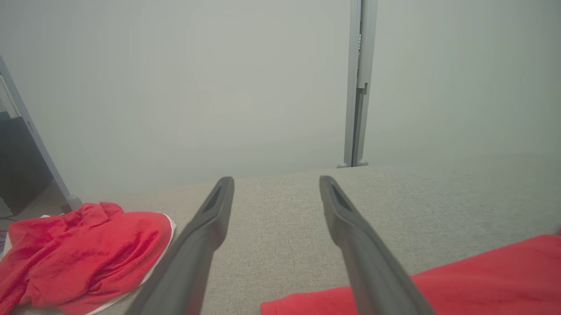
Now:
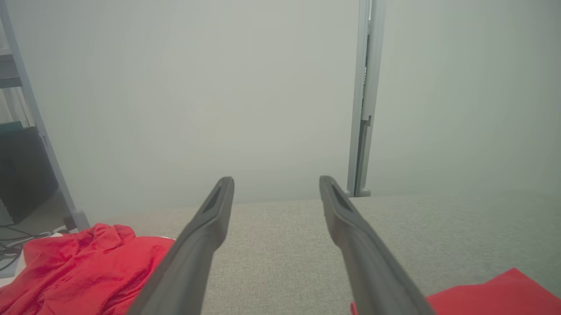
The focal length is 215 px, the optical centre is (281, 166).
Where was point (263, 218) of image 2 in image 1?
[256, 190]
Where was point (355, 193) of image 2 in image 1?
[352, 163]
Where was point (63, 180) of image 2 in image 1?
[54, 167]
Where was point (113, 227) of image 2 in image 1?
[99, 205]
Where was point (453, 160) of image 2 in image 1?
[453, 127]
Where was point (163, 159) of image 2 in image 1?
[153, 138]
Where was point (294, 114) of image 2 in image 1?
[286, 84]
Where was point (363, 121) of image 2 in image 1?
[359, 90]
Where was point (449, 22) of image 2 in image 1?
out of view
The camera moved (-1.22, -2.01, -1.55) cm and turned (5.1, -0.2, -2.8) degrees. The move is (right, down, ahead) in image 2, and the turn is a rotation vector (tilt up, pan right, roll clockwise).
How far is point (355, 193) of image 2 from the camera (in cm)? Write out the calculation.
Match in image 1: (352, 163)
Lens distortion: small
Without the rotation = (352, 163) rotated by (-5.1, 0.2, 2.8) degrees = (353, 186)
Disparity in y = 186 − 193 = -7 px, too small to triangulate
Depth ≈ 75.7 cm
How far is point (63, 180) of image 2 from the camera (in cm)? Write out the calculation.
Match in image 1: (54, 167)
Lens distortion: too large to triangulate
Depth ≈ 64.4 cm
